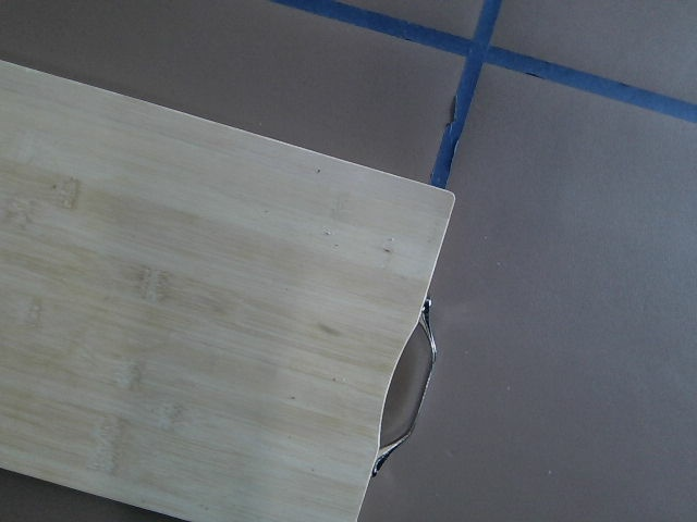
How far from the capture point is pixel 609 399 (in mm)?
320

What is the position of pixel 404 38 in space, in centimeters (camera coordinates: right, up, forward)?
(3.3, 13.3, 30.4)

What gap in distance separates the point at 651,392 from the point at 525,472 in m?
0.095

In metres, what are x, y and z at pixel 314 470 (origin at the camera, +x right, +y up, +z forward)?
(-0.022, -0.131, 0.313)

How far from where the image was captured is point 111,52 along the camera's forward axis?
305mm

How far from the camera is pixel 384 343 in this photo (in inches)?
12.06

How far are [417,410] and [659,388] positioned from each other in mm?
155

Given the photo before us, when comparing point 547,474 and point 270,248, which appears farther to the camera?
point 547,474

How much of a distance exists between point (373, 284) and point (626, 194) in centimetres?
16.6

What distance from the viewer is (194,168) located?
11.79 inches

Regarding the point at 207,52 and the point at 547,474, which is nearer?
the point at 207,52

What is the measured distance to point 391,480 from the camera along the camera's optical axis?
0.324m

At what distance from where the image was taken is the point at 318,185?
30.0 cm

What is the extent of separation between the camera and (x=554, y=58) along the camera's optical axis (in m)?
0.303

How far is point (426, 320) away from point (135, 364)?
0.181m

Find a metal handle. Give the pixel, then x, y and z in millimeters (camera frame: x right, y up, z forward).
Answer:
[433,352], at (53, -59, 317)

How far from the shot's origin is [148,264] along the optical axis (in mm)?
303
